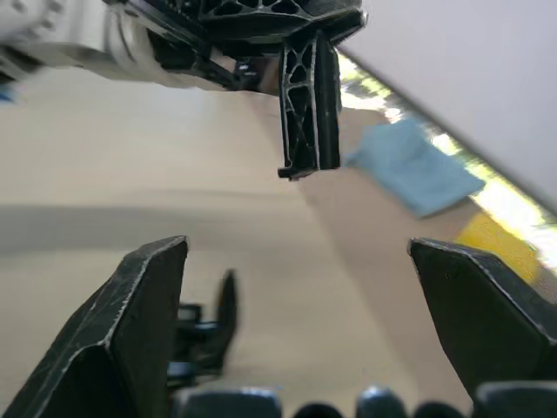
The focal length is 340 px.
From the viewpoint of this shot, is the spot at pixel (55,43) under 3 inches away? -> no
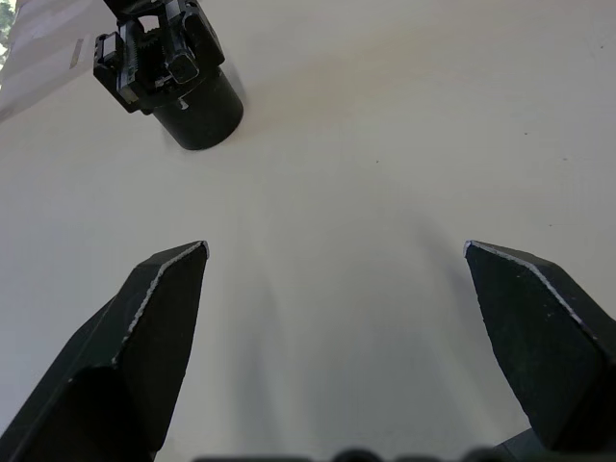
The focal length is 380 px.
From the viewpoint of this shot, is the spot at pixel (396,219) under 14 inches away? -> yes
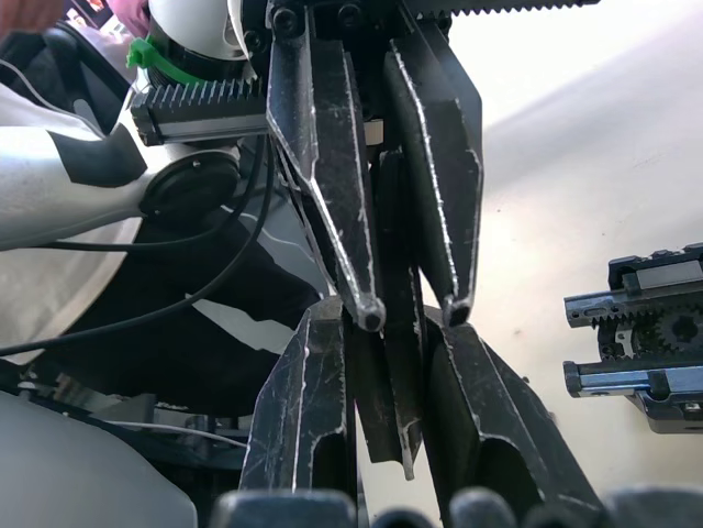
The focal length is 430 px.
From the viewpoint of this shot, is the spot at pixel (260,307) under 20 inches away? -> no
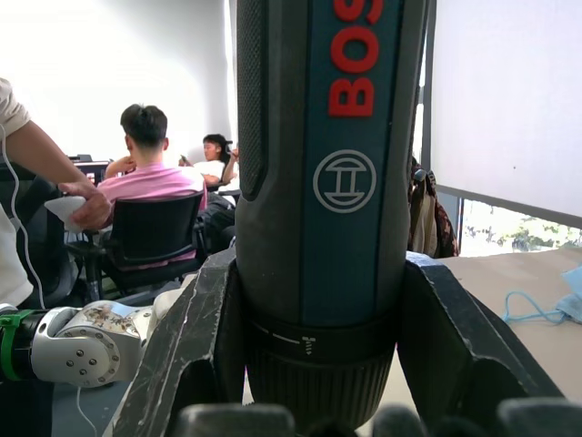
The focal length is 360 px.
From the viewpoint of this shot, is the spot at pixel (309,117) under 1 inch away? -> no
